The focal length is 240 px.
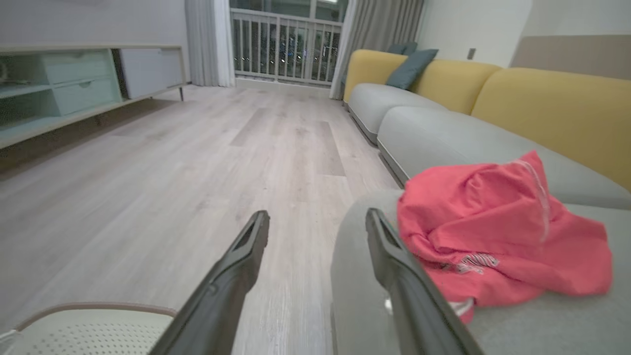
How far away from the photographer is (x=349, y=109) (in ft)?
9.846

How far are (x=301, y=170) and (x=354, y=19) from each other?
3.235m

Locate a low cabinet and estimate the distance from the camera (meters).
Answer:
(59, 88), 1.185 meters

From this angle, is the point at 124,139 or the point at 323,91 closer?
the point at 124,139

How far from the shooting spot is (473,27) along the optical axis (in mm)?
2383

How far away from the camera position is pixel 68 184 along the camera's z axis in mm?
1038

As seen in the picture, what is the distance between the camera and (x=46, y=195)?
0.958m

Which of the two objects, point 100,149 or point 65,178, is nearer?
point 65,178

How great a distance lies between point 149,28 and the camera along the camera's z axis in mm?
2443

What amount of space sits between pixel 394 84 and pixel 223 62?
8.397ft

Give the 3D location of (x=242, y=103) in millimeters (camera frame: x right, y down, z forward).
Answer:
(-854, -878, 2894)

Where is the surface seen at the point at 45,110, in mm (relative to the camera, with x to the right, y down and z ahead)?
(-1376, -350, 1195)

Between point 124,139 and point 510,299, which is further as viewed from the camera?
point 124,139

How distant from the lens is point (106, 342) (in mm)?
457

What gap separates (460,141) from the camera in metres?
0.958

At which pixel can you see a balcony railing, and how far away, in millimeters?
(280, 45), 4012 millimeters

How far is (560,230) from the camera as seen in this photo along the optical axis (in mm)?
278

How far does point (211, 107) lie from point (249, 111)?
412 mm

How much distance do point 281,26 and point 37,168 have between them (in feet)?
12.247

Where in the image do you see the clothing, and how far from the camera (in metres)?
(488,231), 0.287 metres
